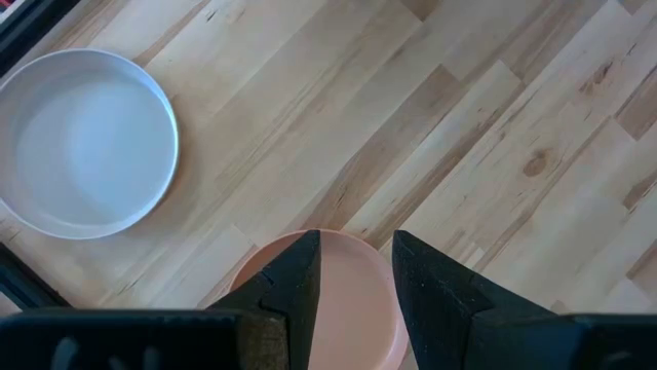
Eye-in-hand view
How far does the camera sit from the point at (572,169)? Roughly is fine.
~365mm
How far away does the point at (430,123) sit from the point where this was shot? Roughly is fine.
~358mm
How far is the point at (102,228) located from the point at (300,54)? Roughly is fine.
~270mm
How far would I have to move to get from the point at (430,123) to the point at (363,67) in a straight line? Roughly is fine.
~94mm
Tell me the distance from the viewpoint to the point at (102,228). Roughly is fine.
~333mm
Work out how far the point at (47,64) is from the camera's viewpoint. Roughly is fine.
~323mm
Please tell me the depth of the point at (300,54) as seen from the camera. Roughly is fine.
~353mm
